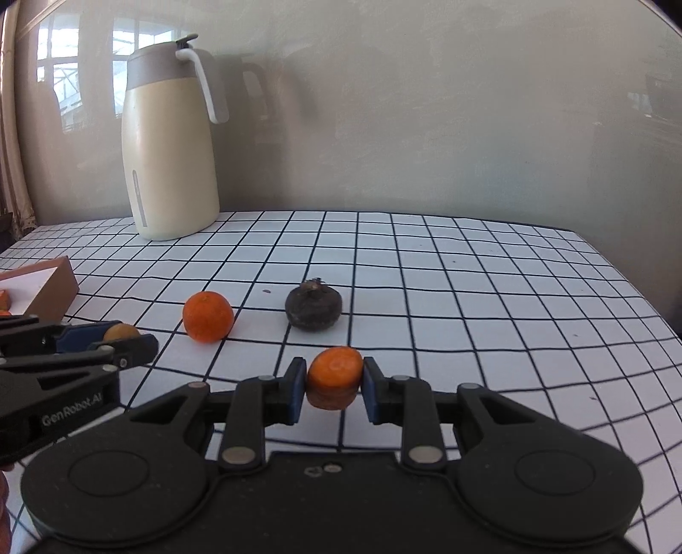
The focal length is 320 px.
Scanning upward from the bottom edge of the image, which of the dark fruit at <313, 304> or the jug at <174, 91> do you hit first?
The dark fruit
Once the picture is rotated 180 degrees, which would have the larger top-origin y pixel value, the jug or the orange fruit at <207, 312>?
The jug
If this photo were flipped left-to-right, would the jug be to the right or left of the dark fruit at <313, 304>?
Right
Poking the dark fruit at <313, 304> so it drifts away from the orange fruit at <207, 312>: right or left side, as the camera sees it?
Left
